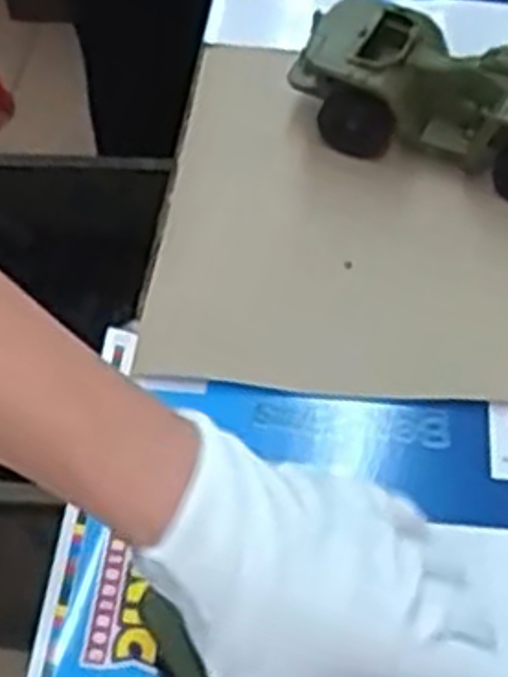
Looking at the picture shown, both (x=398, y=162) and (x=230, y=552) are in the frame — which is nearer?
(x=230, y=552)

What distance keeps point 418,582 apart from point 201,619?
0.09 metres

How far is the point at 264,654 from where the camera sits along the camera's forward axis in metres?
0.38

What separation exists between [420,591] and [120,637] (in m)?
0.17

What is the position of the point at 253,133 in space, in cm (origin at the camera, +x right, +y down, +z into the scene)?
(-0.1, -13.3, 72.8)

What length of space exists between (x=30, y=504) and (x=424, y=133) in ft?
1.76

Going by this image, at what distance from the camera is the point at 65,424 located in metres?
0.36

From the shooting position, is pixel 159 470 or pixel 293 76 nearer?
pixel 159 470

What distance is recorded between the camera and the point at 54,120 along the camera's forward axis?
1.93m

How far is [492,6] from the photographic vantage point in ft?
2.60

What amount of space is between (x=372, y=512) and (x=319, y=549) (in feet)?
0.16

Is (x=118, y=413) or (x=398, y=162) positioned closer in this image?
(x=118, y=413)

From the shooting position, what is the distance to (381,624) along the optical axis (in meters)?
0.40

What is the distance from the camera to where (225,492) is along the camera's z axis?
37.6 cm

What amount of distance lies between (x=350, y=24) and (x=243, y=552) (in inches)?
15.85

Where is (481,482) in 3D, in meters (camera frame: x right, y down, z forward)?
(0.111, 0.069, 0.568)

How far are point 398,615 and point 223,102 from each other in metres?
0.42

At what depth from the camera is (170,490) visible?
365 mm

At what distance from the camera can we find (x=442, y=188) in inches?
27.32

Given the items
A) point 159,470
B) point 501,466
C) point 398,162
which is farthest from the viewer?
point 398,162

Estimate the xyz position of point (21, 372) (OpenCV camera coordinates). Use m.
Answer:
(-0.074, 0.010, 0.362)

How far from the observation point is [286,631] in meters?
0.38

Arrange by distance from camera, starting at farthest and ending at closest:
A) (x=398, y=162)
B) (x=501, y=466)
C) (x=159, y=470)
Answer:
1. (x=398, y=162)
2. (x=501, y=466)
3. (x=159, y=470)
